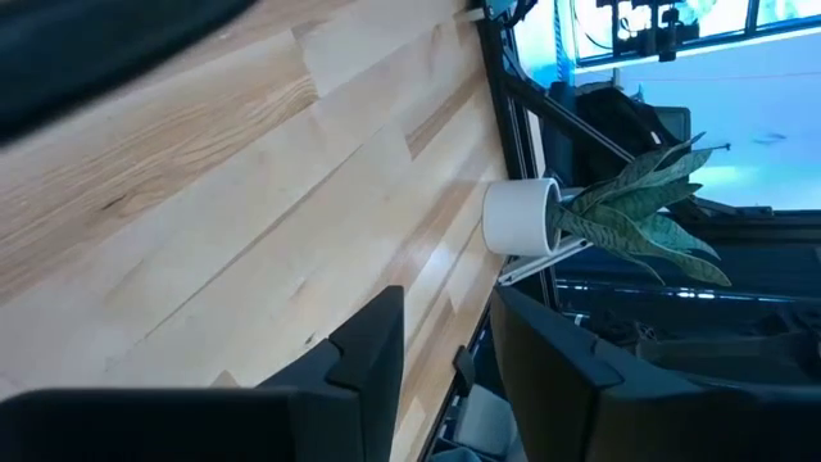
**How far the fingers are from the white pot located at column 517, row 235? No need to be exact. Spell it out.**
Sixteen inches

**The distance from the gripper fingertips to the green plant located at column 608, row 216 is what? No need to be exact. Spell it out.**
Sixteen inches

